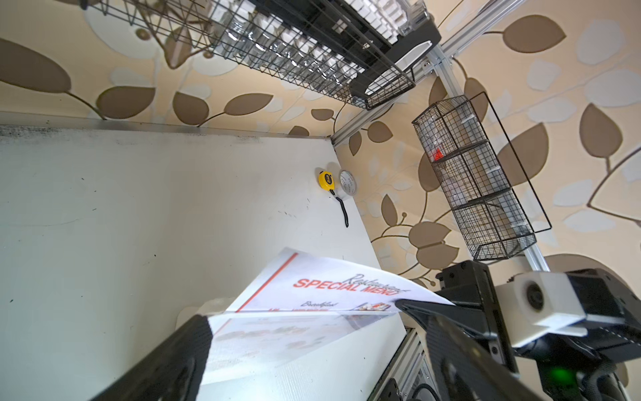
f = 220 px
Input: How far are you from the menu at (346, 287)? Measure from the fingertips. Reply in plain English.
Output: 7.8 centimeters away.
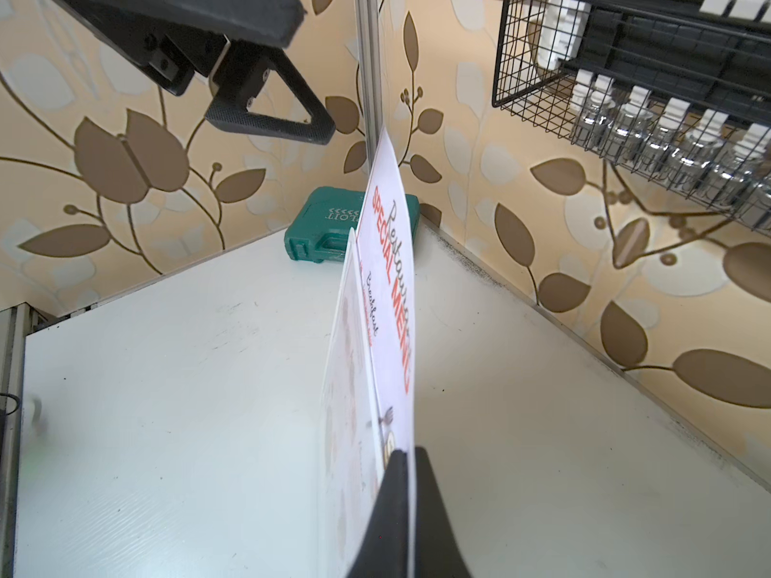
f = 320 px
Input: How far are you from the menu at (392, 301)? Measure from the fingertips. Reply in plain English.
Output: 4.9 centimeters away.
